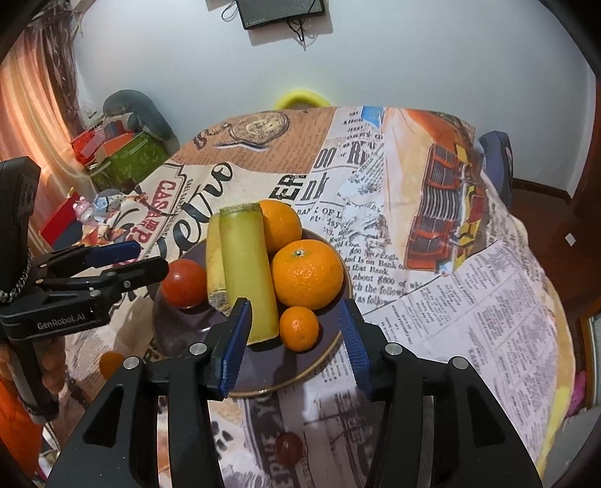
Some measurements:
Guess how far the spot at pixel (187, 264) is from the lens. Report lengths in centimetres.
20.7 cm

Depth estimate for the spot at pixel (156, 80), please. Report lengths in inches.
39.4 in

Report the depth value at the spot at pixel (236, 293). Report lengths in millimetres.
172 mm

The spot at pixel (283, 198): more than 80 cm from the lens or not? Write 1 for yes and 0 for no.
0

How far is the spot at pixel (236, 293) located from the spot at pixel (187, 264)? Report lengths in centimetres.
7.1 cm

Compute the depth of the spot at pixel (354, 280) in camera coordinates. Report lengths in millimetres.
212 mm

